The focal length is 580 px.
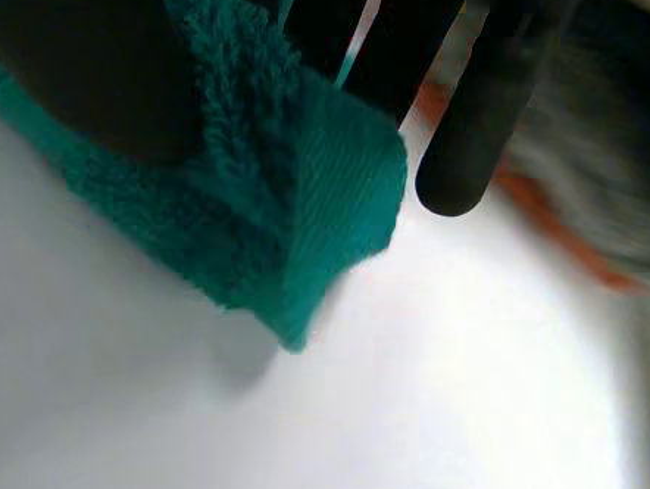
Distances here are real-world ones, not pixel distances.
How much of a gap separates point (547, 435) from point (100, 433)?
163 millimetres

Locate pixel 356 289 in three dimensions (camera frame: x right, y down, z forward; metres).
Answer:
(0.009, 0.013, 0.181)

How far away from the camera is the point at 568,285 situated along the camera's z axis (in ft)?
0.909

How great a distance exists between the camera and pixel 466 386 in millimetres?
196

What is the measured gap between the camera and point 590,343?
0.885 feet

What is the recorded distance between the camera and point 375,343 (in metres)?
0.175

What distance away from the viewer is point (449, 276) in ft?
0.715

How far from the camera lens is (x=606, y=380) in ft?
0.867

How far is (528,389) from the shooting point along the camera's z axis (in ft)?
0.731

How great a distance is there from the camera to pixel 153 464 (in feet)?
0.411

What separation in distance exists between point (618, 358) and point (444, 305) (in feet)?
0.394

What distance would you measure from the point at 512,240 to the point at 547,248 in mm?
29

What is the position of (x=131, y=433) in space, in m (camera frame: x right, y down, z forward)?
(-0.042, 0.040, 0.124)

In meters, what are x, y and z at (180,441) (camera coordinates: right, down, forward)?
(-0.032, 0.044, 0.130)

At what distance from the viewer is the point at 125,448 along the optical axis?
12.2 cm
